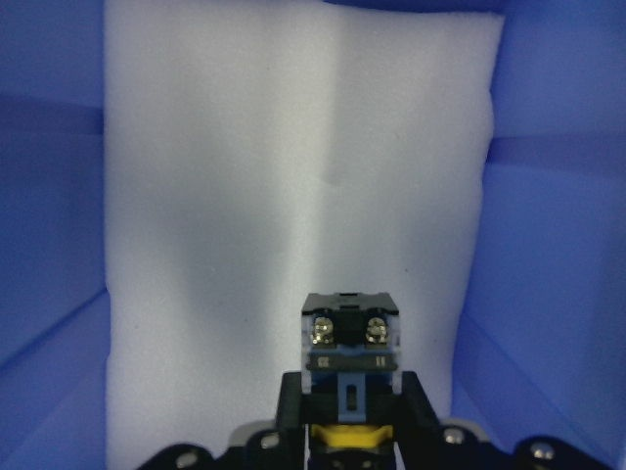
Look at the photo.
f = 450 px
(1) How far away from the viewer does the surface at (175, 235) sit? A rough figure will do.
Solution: Around 229 millimeters.
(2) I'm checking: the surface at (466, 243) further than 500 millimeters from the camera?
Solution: No.
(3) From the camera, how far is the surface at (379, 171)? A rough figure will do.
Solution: Around 227 millimeters.
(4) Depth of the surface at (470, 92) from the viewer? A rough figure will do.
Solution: Around 221 millimeters.
